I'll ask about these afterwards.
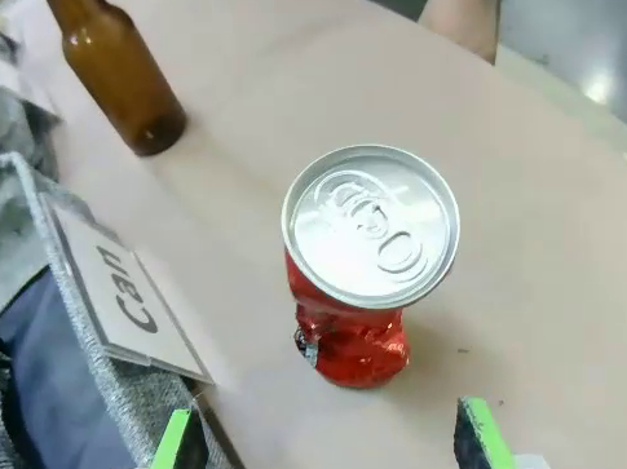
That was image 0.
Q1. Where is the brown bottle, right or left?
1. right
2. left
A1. 2

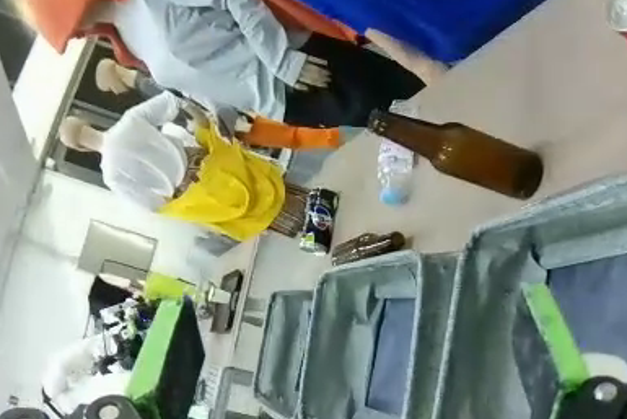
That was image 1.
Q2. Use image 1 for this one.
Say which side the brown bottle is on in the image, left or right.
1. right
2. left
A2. 1

